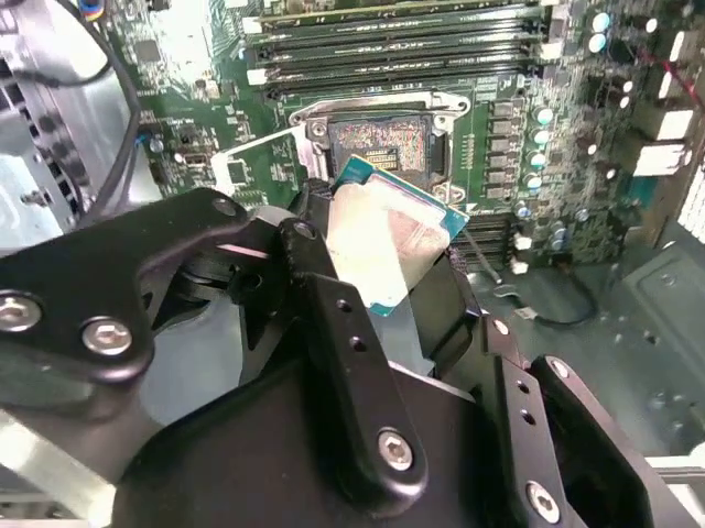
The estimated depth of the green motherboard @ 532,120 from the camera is 0.249 m.
